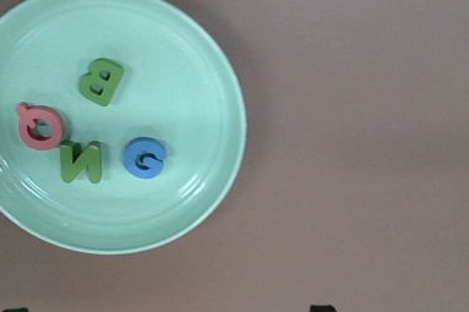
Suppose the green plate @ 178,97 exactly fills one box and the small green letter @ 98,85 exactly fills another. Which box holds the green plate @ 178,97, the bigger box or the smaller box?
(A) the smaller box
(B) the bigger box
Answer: B
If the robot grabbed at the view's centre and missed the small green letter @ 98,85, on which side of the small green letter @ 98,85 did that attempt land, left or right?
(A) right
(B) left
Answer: A
